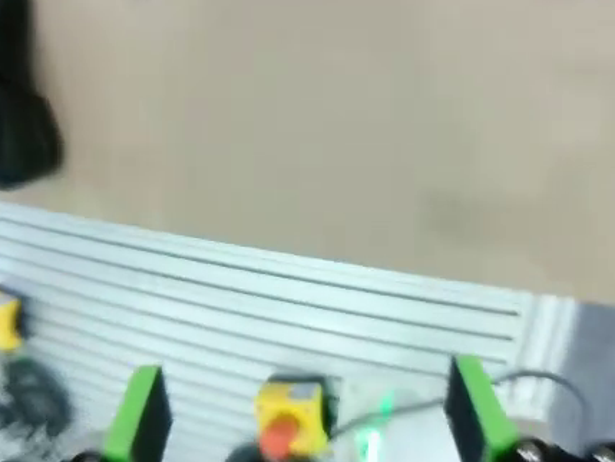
(1) Distance to pixel x=254, y=271 exceeds distance to pixel x=48, y=131 by how much (inches)?
Solution: 6.2 inches
(2) Based on this photo, what's the distance between pixel x=254, y=271 and pixel x=48, y=131 (inches)?
Solution: 11.0 inches
(3) Depth estimate for pixel x=202, y=59, please. (in inches)
Solution: 15.9 inches
